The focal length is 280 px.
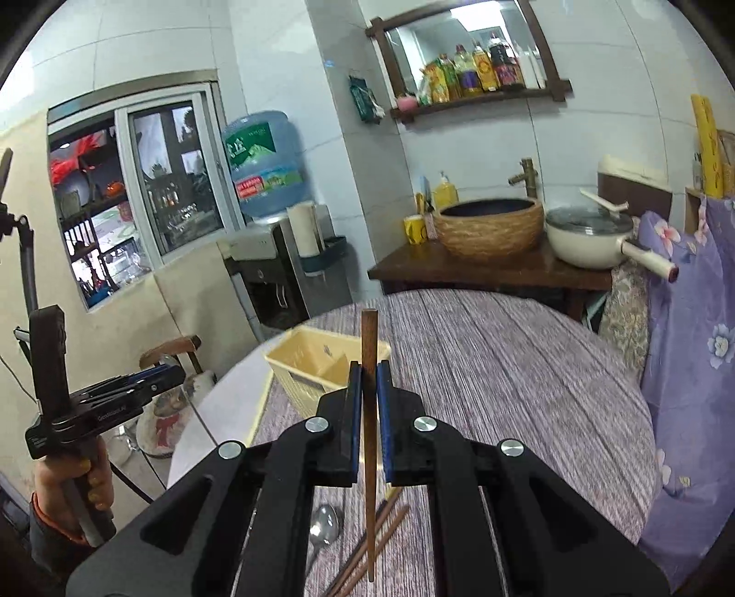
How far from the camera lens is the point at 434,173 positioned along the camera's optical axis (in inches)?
44.68

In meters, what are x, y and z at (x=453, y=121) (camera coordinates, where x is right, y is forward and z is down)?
(0.356, 0.968, -0.728)

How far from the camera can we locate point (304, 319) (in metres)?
1.02

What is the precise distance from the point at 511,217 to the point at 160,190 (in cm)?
124.7

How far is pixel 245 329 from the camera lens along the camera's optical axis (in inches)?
45.05

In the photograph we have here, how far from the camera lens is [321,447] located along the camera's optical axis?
6.8 cm

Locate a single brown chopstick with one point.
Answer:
(369, 413)

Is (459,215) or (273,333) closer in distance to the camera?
(459,215)

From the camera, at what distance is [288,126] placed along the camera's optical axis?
0.89 meters

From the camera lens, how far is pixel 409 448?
67mm

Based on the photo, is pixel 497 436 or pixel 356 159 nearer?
pixel 497 436

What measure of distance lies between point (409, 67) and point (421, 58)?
0.07 meters

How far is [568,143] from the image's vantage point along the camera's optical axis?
2.442 ft

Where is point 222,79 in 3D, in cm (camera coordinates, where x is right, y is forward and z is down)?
(-66.4, 87.4, -99.6)

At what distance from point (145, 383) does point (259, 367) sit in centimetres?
41.4

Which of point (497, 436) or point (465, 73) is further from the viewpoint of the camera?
point (465, 73)

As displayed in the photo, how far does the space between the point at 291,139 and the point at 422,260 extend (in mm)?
655

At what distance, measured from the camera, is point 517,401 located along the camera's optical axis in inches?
13.27
